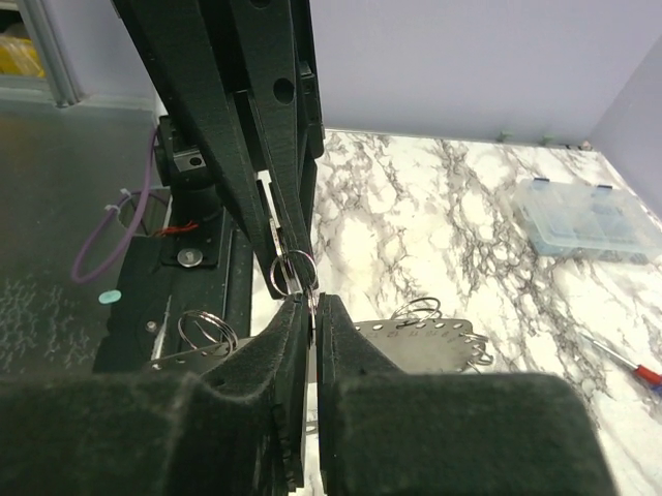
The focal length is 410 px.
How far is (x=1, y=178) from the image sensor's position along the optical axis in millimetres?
559

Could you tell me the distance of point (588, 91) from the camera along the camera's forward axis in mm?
801

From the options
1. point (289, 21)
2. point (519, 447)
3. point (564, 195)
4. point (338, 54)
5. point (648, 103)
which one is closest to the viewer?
point (519, 447)

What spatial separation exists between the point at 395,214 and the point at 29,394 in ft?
1.990

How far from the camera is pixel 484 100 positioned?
795 millimetres

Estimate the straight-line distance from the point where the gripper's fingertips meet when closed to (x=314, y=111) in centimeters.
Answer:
9.9

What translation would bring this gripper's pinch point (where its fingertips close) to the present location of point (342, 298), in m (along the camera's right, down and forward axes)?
(0.017, 0.040, 0.360)

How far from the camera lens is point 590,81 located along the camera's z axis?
0.784m

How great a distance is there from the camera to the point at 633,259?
0.630 meters

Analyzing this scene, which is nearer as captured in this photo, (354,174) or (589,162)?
(354,174)

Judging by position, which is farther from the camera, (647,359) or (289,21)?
(647,359)

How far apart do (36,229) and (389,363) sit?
578mm

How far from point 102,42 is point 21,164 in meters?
0.239

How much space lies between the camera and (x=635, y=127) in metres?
0.774

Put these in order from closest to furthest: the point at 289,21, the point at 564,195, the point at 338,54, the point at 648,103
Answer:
the point at 289,21 < the point at 564,195 < the point at 338,54 < the point at 648,103

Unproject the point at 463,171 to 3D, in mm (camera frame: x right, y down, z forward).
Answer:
(232, -143, 723)

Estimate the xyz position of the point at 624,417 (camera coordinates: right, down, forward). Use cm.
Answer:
(2.2, 1.3, 3.0)

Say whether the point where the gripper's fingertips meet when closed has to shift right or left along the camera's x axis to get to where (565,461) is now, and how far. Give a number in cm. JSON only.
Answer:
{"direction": "right", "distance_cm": 2.2}

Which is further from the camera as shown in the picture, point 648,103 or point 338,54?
point 648,103

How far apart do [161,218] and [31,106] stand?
35.3 cm

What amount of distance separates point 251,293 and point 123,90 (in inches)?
19.16

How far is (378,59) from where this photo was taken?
2.346 ft

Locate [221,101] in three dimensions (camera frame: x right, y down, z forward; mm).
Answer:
(-42, -56, 152)

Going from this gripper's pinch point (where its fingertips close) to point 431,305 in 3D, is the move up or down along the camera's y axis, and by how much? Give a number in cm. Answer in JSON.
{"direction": "down", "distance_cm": 5.0}

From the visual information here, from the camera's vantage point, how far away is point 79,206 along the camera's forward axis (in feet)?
1.788

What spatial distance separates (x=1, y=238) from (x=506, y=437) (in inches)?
24.74

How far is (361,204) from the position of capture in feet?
2.058
